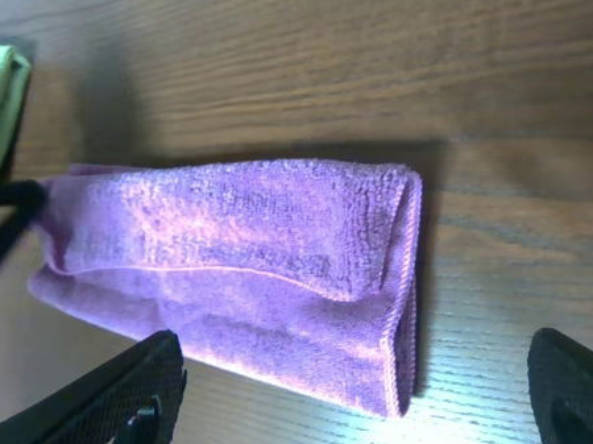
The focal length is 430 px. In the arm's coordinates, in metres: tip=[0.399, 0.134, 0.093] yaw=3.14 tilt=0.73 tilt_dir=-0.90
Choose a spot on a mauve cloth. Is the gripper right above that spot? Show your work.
Mauve cloth: at (249, 254)
Where the gripper would land: (467, 312)
Offset right in the image ≈ -0.109 m
Offset up in the image ≈ 0.025 m
Image right, in the arm's axes = (cos(yaw), sin(yaw)) = (cos(3.14), sin(3.14)) = (-1.000, 0.002)
Image up, in the arm's axes = (-sin(yaw), cos(yaw)) = (-0.002, -1.000)
Move = offset right × image right + offset up × image up = -0.109 × (-1.000, 0.002) + 0.025 × (-0.002, -1.000) = (0.109, -0.025) m
New position = tip + move = (0.399, 0.134) + (0.109, -0.025) = (0.508, 0.109) m
Distance to move = √(0.109² + (-0.025)²) = 0.112 m
Lined up (within 0.02 m)? 0.112 ≥ 0.02, so no
